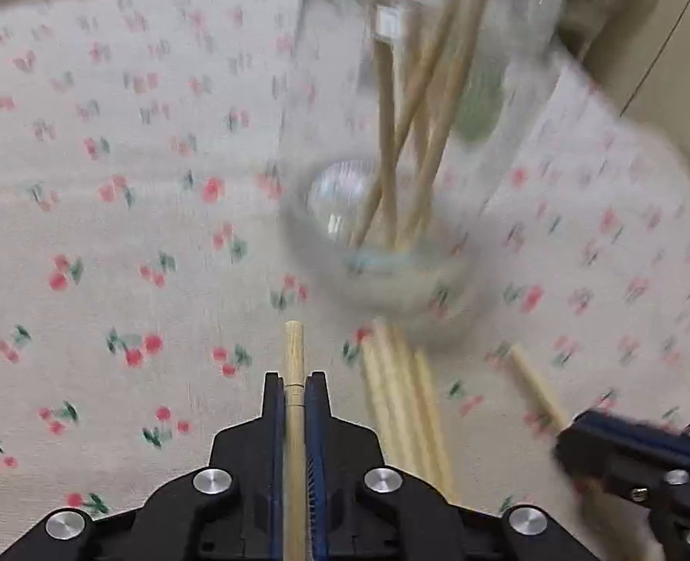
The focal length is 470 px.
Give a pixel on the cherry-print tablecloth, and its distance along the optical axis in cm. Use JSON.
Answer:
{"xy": [21, 268], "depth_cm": 14.8}

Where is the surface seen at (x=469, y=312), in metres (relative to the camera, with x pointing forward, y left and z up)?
(0.188, -0.051, -0.013)

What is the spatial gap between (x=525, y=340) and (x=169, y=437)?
0.141 metres

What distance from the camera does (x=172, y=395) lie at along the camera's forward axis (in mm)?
141

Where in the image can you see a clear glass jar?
(413, 168)

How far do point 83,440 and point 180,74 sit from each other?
194 millimetres

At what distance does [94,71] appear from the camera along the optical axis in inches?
8.50

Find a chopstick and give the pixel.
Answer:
(294, 537)

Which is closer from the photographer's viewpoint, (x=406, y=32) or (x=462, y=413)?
(x=406, y=32)

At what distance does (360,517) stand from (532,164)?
0.231m

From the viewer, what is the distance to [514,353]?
181 millimetres

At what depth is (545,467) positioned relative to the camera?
15.7 centimetres

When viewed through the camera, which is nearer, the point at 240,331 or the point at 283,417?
the point at 283,417

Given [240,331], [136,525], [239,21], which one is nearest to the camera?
[136,525]

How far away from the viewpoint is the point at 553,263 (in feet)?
0.702

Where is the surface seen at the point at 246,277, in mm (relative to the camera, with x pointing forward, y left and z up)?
(172, 36, 1)

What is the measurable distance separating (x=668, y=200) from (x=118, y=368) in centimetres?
34.0

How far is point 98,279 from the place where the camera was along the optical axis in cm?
15.6

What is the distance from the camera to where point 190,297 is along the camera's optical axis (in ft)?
0.532

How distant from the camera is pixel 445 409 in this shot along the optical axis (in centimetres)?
16.2
